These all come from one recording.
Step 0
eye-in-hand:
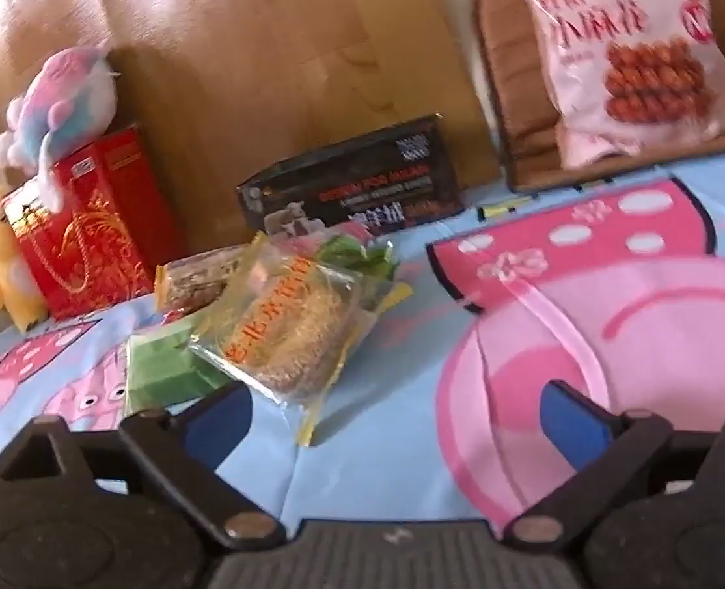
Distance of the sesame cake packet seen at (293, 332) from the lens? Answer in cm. 23.7 centimetres
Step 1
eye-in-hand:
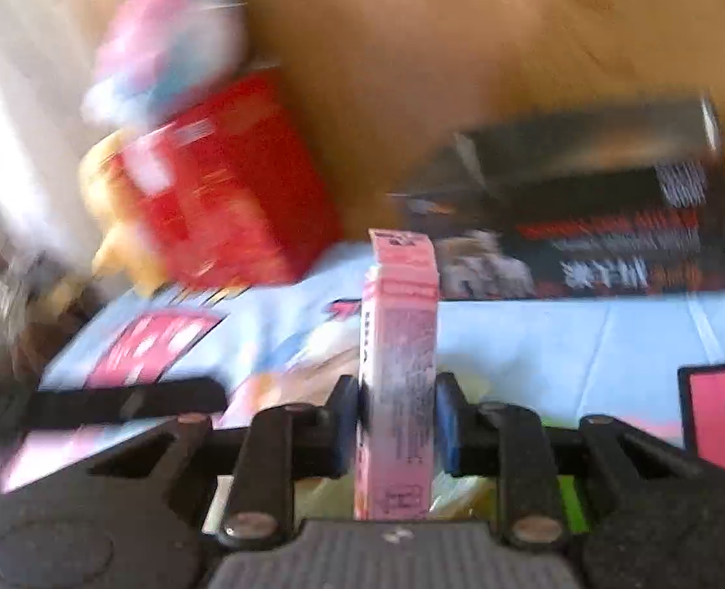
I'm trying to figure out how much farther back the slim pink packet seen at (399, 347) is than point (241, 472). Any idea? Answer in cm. 5.4 centimetres
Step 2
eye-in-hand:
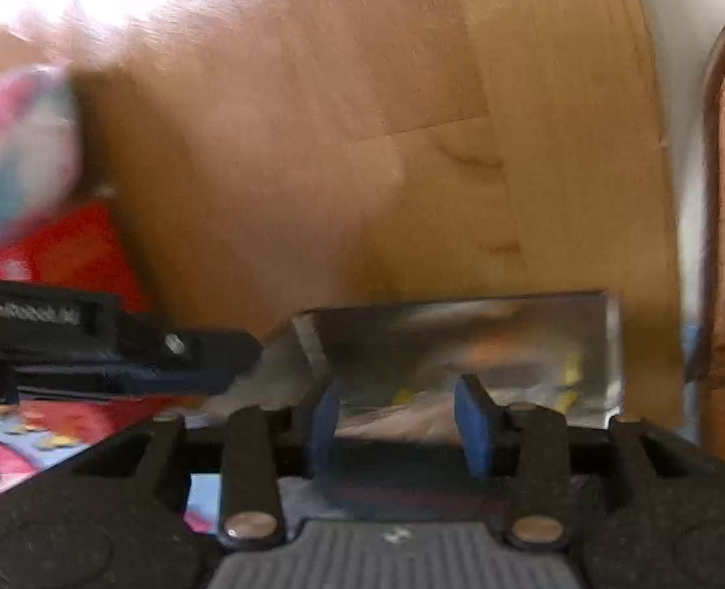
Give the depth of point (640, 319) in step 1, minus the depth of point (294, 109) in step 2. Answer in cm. -3.9 centimetres
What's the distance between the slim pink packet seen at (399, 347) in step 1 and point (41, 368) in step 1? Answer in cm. 80.2 centimetres
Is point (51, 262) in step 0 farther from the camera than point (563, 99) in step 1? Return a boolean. true
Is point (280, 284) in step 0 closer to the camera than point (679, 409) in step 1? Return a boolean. false
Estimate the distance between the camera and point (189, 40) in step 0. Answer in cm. 50.8 centimetres
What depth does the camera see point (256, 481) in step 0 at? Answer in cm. 19.4 centimetres
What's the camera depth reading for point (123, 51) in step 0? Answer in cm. 53.0 centimetres
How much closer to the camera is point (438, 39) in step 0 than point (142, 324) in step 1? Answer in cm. 8.3 centimetres
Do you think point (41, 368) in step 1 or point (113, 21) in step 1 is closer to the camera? point (113, 21) in step 1
